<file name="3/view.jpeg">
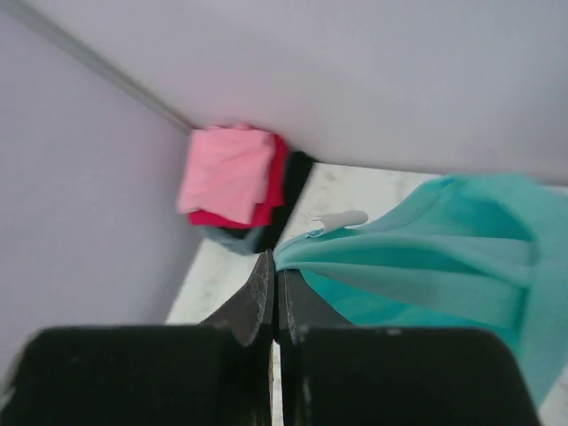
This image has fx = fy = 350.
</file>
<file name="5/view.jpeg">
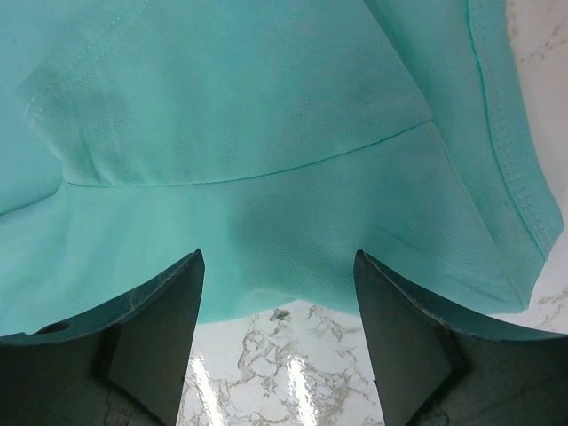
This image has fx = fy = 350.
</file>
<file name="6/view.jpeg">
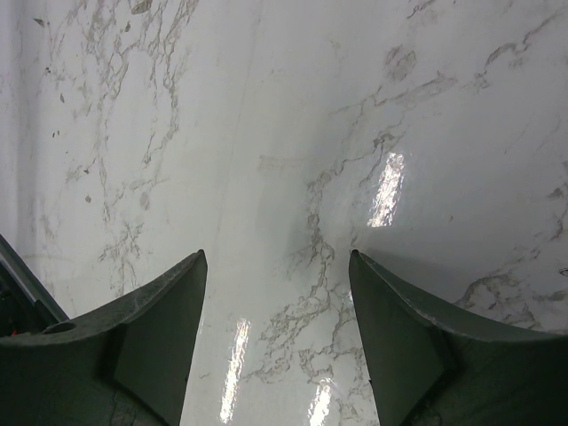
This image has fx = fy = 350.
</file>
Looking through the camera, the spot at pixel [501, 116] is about 116 millimetres away.
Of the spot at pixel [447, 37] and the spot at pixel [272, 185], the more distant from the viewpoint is the spot at pixel [272, 185].
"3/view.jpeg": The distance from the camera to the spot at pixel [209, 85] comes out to 626 millimetres.
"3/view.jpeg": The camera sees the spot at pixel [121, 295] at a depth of 846 millimetres.
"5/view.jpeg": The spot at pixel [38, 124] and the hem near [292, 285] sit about 163 millimetres from each other.
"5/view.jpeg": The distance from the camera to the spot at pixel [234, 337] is 217 millimetres.
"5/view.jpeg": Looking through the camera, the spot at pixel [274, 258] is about 176 millimetres away.
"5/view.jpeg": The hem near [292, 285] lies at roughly 176 millimetres from the camera.
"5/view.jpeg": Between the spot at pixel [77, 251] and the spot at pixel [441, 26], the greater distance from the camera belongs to the spot at pixel [77, 251].
